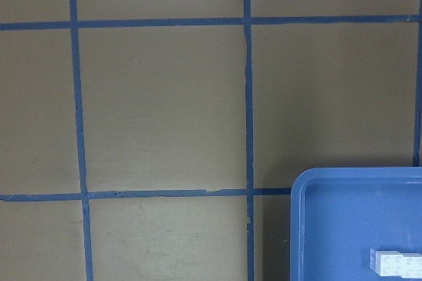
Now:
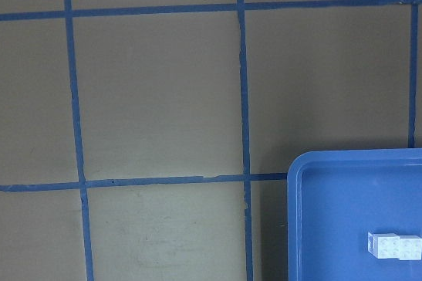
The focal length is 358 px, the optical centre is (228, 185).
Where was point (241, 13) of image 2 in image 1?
[248, 27]
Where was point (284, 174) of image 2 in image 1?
[287, 190]
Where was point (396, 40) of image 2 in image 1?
[403, 58]
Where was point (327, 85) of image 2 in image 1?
[332, 101]
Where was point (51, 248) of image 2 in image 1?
[51, 259]
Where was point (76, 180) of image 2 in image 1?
[78, 191]
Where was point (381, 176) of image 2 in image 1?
[385, 193]
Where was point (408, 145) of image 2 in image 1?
[413, 163]
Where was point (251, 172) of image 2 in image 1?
[255, 187]
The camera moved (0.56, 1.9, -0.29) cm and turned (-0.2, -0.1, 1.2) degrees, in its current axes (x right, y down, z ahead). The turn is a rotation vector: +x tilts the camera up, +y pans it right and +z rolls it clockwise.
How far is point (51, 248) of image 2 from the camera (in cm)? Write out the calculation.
Match in image 1: (51, 259)
Lens distortion: small
Without the rotation = (51, 259) rotated by (0.2, 0.1, -1.2) degrees = (53, 261)
Parallax in y = 261 - 248 = 13 px
Pixels from centre = 261 - 185 = 76 px
Depth = (focal length * move down - pixels from centre * move ahead) / parallax = (358 * 1.9 - 76 * (-0.29)) / 13 = (680.2 - (-22.04)) / 13 = 702.24 / 13 = 54.0 cm
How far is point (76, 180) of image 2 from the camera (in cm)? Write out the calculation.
Match in image 1: (78, 191)
Lens distortion: small
Without the rotation = (78, 191) rotated by (0.2, 0.1, -1.2) degrees = (79, 193)
Parallax in y = 193 - 180 = 13 px
Pixels from centre = 193 - 185 = 8 px
Depth = (focal length * move down - pixels from centre * move ahead) / parallax = (358 * 1.9 - 8 * (-0.29)) / 13 = (680.2 - (-2.32)) / 13 = 682.52 / 13 = 52.5 cm
